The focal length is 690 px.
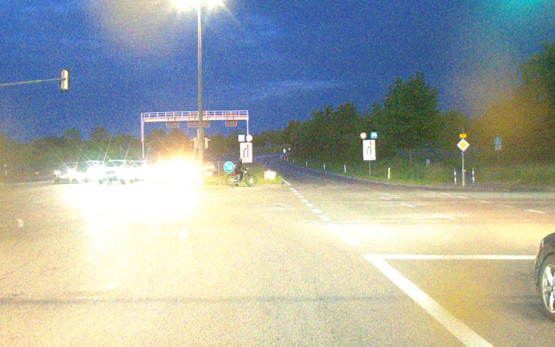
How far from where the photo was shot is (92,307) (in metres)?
7.52

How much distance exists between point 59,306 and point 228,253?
492cm

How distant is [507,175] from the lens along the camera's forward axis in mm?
48100

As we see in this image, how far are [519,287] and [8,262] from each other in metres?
7.53

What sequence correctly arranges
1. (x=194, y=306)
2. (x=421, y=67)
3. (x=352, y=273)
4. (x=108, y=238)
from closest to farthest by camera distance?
(x=194, y=306) → (x=352, y=273) → (x=108, y=238) → (x=421, y=67)

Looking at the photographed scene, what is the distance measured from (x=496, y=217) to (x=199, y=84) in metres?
24.8

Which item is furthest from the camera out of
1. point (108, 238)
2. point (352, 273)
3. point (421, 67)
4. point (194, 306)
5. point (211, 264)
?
point (421, 67)

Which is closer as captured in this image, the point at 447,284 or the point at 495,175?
the point at 447,284

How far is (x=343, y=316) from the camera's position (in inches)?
280

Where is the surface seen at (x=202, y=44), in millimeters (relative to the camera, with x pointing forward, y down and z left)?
(41879, -7434, 4550)

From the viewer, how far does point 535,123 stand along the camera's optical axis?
187ft

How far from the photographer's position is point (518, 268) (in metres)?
10.5

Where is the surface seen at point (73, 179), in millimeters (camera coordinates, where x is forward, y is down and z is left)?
(49431, 371, 14555)

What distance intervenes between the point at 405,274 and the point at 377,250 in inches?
109

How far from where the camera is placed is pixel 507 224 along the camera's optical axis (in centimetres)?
1828

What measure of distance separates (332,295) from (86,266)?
169 inches

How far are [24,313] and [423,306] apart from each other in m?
4.23

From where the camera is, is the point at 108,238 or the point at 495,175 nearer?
the point at 108,238

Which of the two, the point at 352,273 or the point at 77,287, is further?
the point at 352,273

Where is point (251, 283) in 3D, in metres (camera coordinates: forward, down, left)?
(9.04, 1.36, 0.34)

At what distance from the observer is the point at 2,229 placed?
53.4ft

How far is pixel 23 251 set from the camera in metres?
12.1

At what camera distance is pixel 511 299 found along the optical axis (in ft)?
26.5
